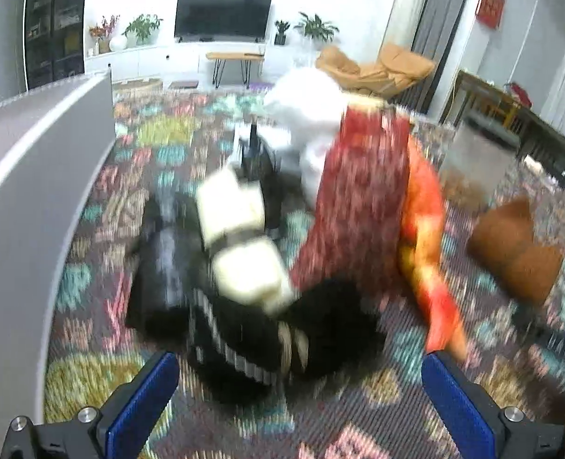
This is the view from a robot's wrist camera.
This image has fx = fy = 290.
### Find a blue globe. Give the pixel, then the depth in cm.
I don't see a blue globe.

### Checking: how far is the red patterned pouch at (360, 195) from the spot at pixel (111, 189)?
Roughly 23.3 centimetres

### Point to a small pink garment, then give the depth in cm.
This image doesn't seem to have a small pink garment in it.

